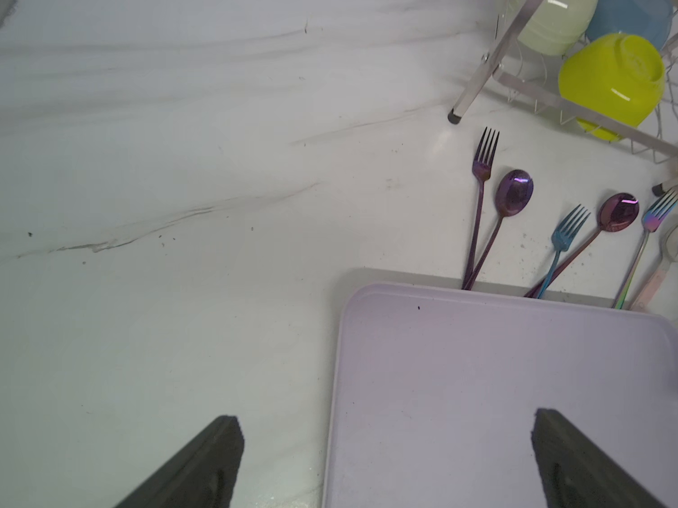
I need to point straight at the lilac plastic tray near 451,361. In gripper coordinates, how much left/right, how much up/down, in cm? right 8.2 cm and down 13.0 cm
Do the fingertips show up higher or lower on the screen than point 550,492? higher
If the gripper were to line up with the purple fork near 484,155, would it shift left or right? right
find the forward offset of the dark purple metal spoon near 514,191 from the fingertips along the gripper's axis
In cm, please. approx. 26.5 cm
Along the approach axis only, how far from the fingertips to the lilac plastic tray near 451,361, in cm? approx. 15.0 cm
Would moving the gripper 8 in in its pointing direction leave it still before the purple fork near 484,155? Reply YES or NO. YES
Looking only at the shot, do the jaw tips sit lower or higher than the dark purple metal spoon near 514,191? lower
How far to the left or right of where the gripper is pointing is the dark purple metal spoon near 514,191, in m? right 0.166 m
